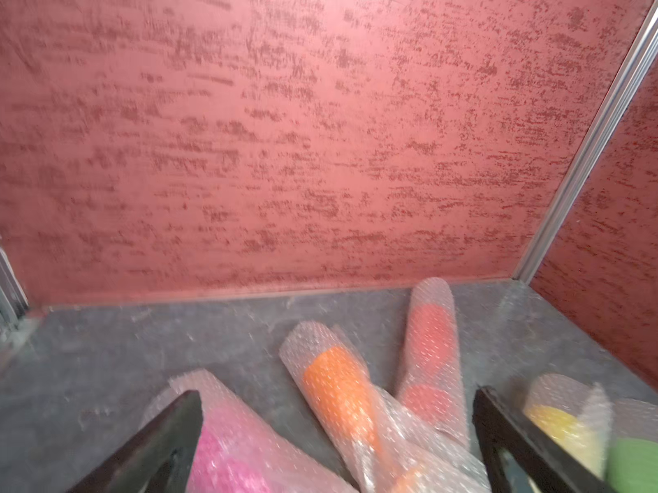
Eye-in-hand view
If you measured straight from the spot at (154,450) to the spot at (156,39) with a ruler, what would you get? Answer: 48.2cm
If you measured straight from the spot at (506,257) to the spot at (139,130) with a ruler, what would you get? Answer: 90.3cm
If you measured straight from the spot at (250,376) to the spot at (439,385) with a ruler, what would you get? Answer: 29.1cm
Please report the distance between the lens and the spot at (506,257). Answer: 78.7cm
